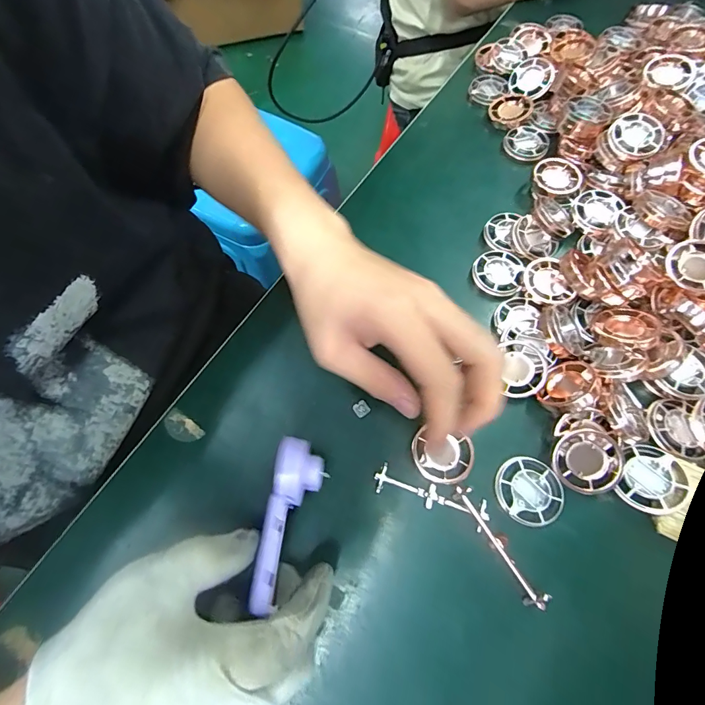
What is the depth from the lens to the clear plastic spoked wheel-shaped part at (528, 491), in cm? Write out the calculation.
Edges: (529, 457), (530, 527)
Physical size parallel to the image plane ~ 4.4 cm
Apparent size = sqrt((530 - 529)**2 + (527 - 457)**2) = 70 px
Focal length ~ 400 px
Depth = focal length * physical size / apparent size = 400 * 4.4 / 70 = 25.1 cm
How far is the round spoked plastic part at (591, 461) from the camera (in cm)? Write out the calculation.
Edges: (551, 461), (623, 461)
Physical size parallel to the image plane ~ 4.5 cm
Apparent size = 623 - 551 = 72 px
Depth = focal length * physical size / apparent size = 400 * 4.5 / 72 = 25.0 cm
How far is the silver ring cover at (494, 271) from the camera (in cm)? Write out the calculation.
Edges: (470, 270), (524, 270)
Physical size parallel to the image plane ~ 4.3 cm
Apparent size = 524 - 470 = 54 px
Depth = focal length * physical size / apparent size = 400 * 4.3 / 54 = 31.9 cm
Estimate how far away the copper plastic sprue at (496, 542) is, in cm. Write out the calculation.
Edges: (456, 490), (548, 603)
Physical size parallel to the image plane ~ 8.6 cm
Apparent size = sqrt((548 - 456)**2 + (603 - 490)**2) = 146 px
Depth = focal length * physical size / apparent size = 400 * 8.6 / 146 = 23.6 cm
